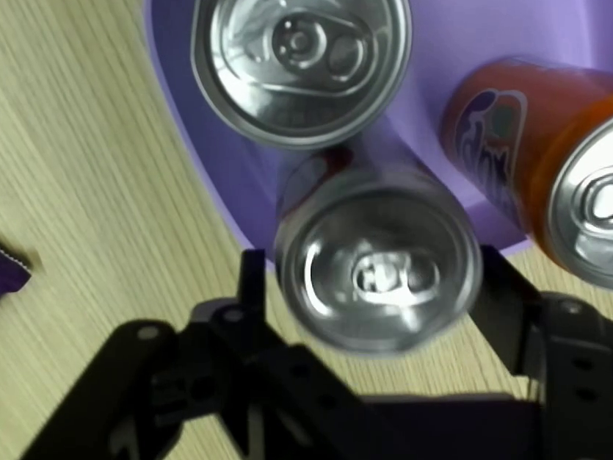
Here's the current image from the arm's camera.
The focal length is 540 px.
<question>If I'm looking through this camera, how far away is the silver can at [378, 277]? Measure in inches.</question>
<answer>Looks like 5.6 inches.</answer>
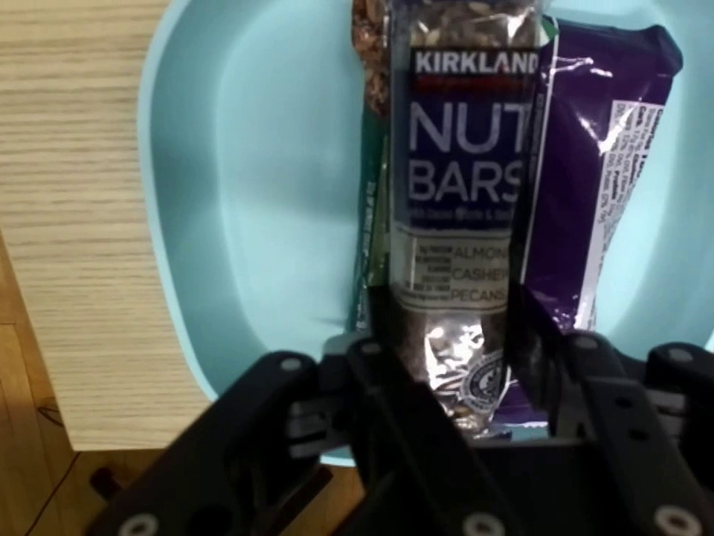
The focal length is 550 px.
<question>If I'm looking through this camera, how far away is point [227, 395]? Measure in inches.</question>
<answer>Looks like 4.3 inches.</answer>
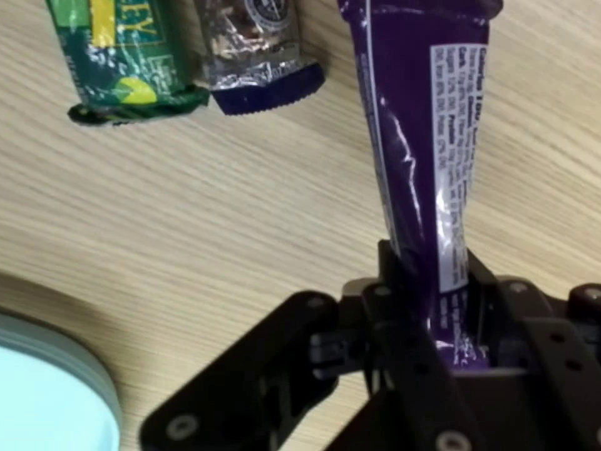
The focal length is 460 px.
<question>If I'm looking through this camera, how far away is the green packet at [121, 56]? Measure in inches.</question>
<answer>Looks like 6.3 inches.</answer>
